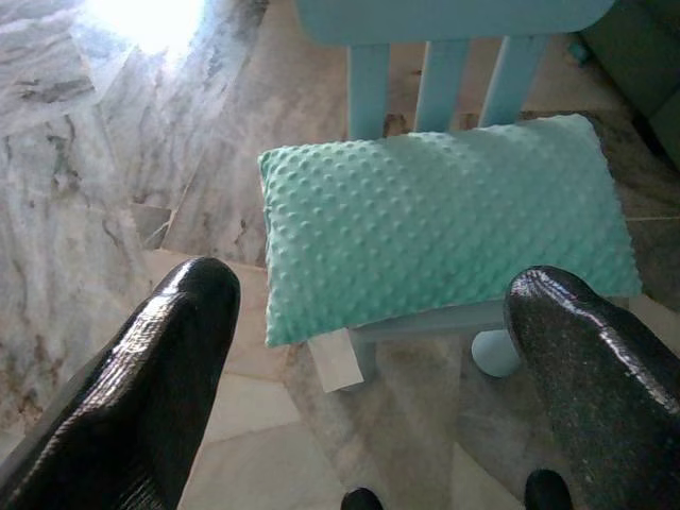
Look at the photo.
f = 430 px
Which is further off, the pillow @ [446, 217] or pixel [49, 54]?
Answer:
Pixel [49, 54]
Who is nearer to the camera, pixel [128, 193] or pixel [204, 327]?
Answer:
Pixel [204, 327]
What's the range from the camera to pixel [401, 192]?
Answer:
47.9 centimeters
Of pixel [329, 278] and pixel [94, 224], which lies nearer to the camera?
Answer:
Pixel [329, 278]
Could you estimate how far pixel [72, 78] is from the camera?
Answer:
109.9 centimeters
